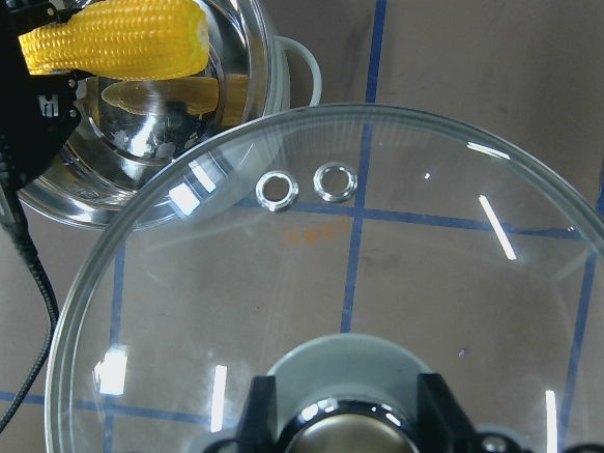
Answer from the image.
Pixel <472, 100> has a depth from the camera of four hundred sixty-three millimetres.
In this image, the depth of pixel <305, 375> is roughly one hundred fifty-three millimetres.
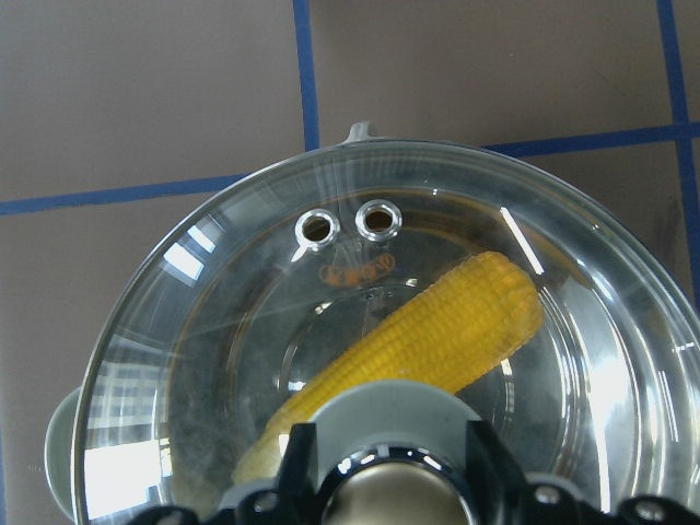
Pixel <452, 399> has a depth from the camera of one hundred sixty millimetres.
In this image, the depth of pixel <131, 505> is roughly two hundred fifteen millimetres.
